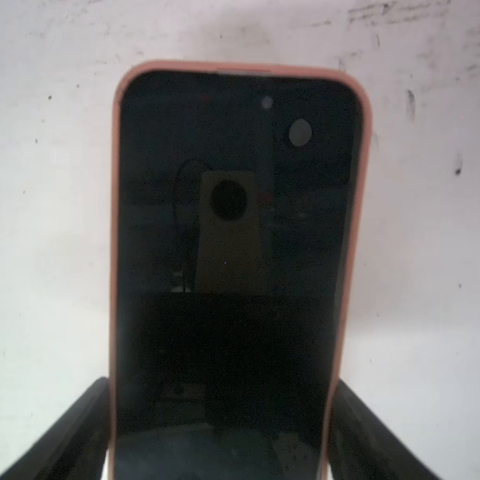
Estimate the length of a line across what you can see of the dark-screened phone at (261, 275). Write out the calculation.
True span: about 7.0 cm
Endpoints: (112, 272), (344, 277)
Span in pixels = sqrt((344 - 112)^2 + (277 - 272)^2) = 232 px
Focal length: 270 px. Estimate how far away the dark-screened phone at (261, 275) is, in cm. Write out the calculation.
Depth = focal length * true span / span in pixels = 270 * 7.0 / 232 = 8.1 cm
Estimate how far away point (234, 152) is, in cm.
7.8
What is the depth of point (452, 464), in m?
0.126
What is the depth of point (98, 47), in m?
0.140
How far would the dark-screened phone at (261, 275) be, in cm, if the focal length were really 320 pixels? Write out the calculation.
Depth = focal length * true span / span in pixels = 320 * 7.0 / 232 = 9.7 cm
